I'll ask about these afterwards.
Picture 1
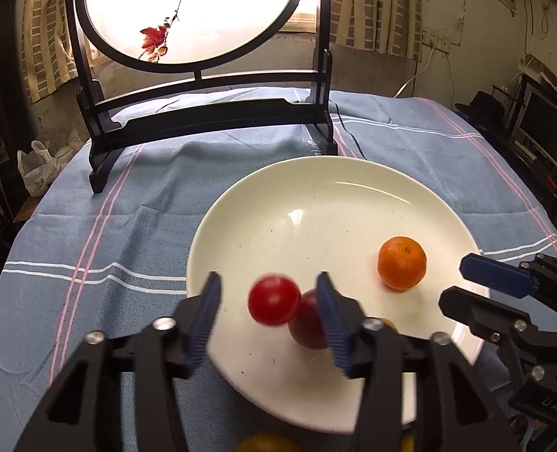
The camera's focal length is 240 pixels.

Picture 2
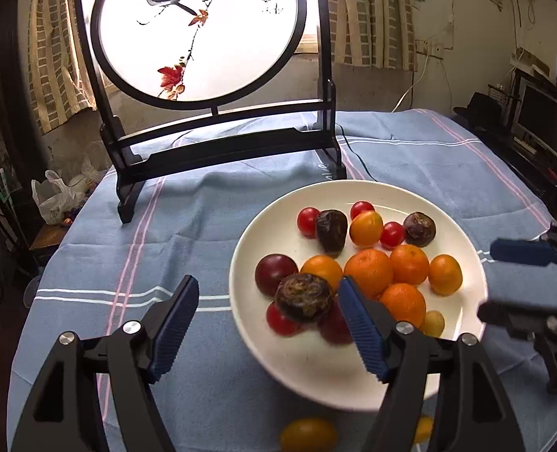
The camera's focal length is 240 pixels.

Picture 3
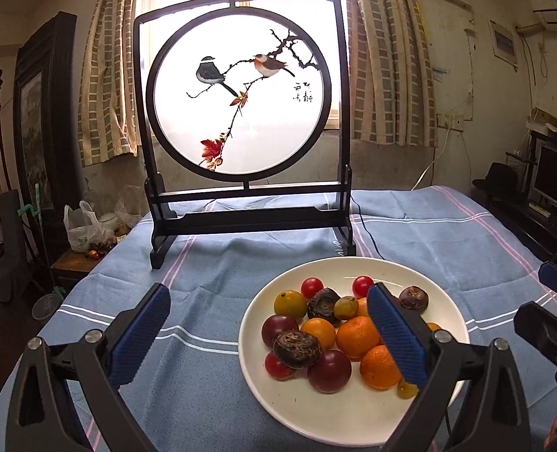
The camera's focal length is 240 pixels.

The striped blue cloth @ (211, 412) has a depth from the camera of 17 centimeters.
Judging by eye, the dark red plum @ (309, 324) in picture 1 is 13 centimeters from the camera.
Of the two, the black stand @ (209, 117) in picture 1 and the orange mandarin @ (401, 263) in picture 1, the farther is the black stand.
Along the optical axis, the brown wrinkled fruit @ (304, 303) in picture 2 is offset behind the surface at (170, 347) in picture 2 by 8 centimeters.
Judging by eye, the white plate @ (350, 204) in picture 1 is 24 centimeters from the camera.
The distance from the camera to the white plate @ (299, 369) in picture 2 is 16 centimeters.
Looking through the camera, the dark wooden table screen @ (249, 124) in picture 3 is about 36 centimeters away.
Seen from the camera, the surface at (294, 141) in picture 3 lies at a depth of 38 centimeters.
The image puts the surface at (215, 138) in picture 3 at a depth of 36 centimeters.
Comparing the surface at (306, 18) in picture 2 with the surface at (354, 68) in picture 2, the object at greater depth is the surface at (354, 68) in picture 2.
